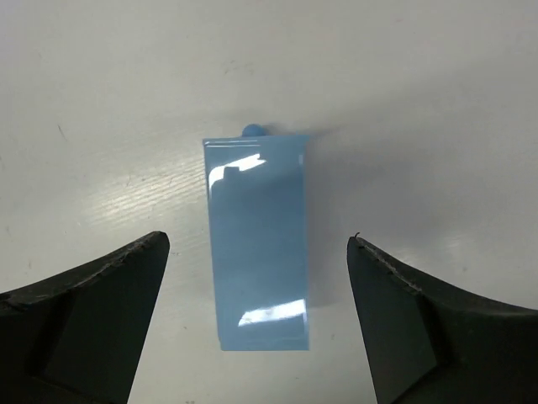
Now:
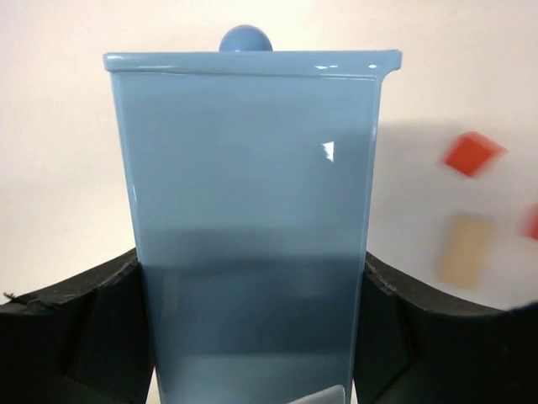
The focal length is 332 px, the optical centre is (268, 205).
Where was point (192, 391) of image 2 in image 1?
out of view
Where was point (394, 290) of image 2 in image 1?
on the gripper
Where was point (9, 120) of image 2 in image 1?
out of view
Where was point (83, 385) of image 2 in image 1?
on the gripper
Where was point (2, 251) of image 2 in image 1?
out of view
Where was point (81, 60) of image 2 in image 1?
out of view
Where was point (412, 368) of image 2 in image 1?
on the gripper
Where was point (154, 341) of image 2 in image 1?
on the gripper
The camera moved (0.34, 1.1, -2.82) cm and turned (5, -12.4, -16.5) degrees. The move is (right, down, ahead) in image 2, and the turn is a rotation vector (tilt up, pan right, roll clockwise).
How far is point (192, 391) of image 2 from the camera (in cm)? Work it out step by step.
Match in image 1: out of view, so can't triangulate
Estimated depth: about 11.5 cm
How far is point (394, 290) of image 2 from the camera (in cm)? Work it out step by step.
Match in image 1: it moves with the camera, so can't triangulate
Estimated depth: about 8.4 cm
